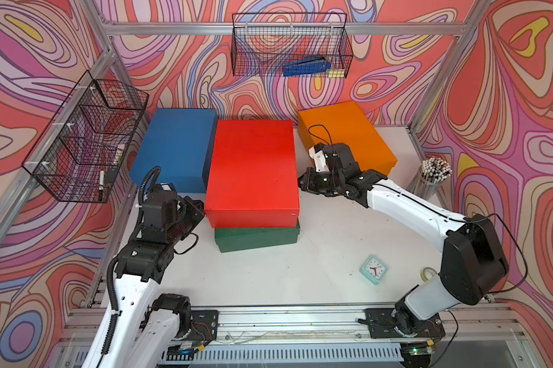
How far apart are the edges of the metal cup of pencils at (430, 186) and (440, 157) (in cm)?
9.6
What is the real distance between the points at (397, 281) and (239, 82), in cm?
88.0
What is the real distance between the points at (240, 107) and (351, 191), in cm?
70.4
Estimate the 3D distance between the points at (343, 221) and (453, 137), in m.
0.508
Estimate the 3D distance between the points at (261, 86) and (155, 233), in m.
0.744
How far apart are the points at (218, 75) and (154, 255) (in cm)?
75.4
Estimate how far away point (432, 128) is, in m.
1.137
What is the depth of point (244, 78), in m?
1.091
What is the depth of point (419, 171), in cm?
90.4
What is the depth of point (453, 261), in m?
0.448
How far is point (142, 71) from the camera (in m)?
1.041
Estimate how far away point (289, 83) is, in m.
1.106
